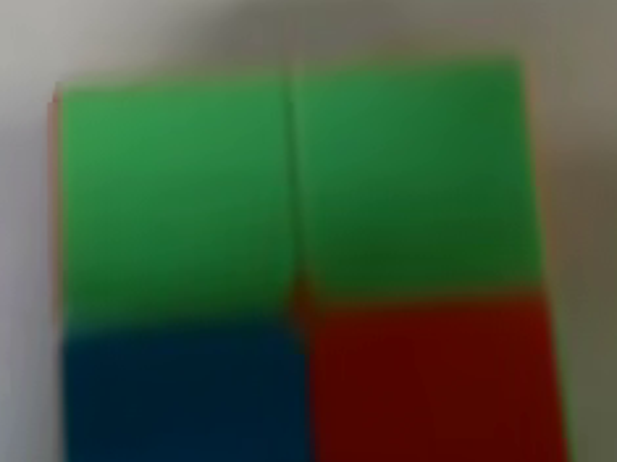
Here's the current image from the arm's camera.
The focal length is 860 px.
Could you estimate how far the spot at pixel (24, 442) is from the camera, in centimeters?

Roughly 14.4 centimeters from the viewpoint.

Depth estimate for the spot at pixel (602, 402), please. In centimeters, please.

It's about 14.4 centimeters away.

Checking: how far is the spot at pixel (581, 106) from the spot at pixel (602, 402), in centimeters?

Roughly 5.0 centimeters in a straight line.

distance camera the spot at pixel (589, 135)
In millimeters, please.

It's about 148 millimeters away.

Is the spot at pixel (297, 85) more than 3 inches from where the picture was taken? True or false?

true

